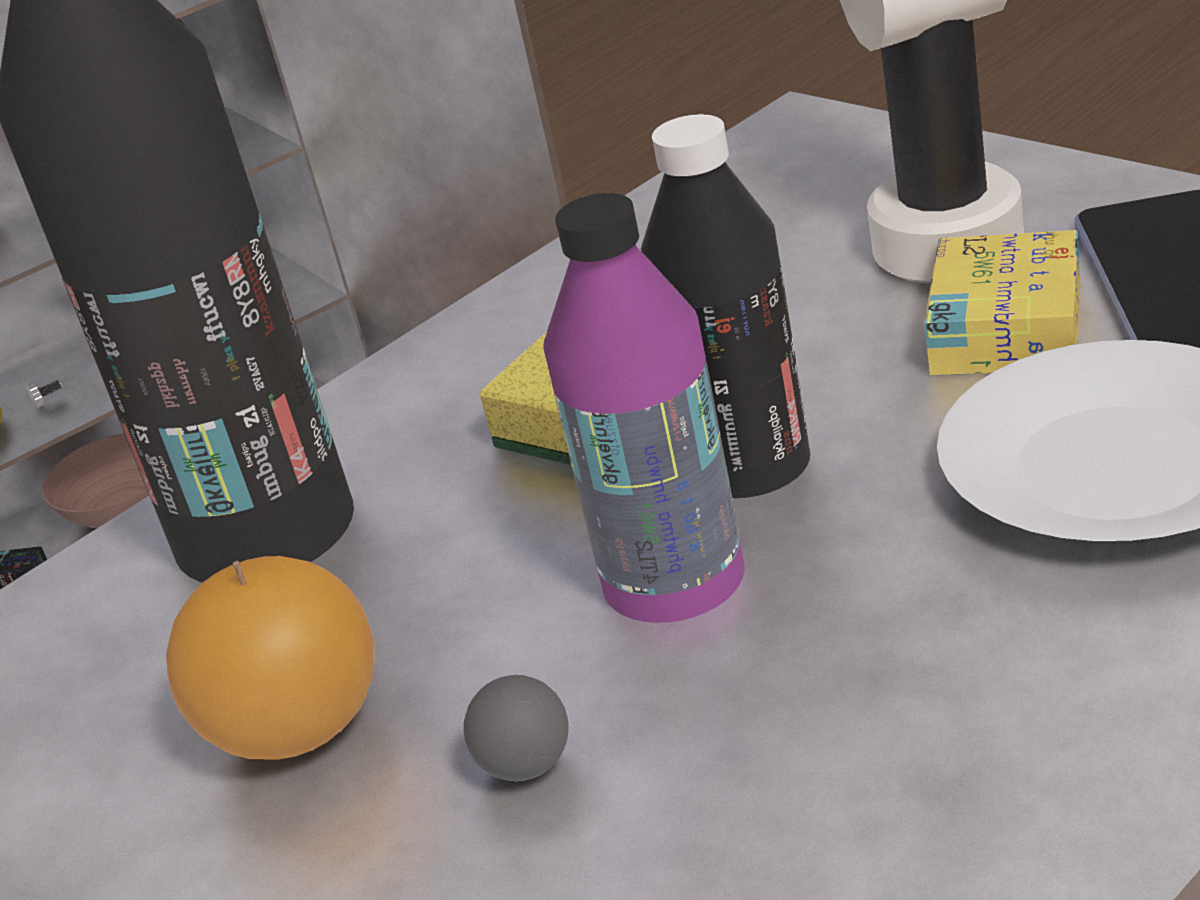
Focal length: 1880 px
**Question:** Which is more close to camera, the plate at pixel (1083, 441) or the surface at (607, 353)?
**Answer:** The surface at (607, 353) sits closer.

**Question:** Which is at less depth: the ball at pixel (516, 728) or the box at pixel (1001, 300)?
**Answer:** Going with the ball.

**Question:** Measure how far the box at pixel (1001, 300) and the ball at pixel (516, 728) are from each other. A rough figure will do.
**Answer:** The distance is about 33 cm.

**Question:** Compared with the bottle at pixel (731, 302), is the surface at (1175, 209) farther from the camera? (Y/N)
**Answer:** Y.

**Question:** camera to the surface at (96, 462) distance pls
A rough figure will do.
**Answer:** Roughly 233 cm.

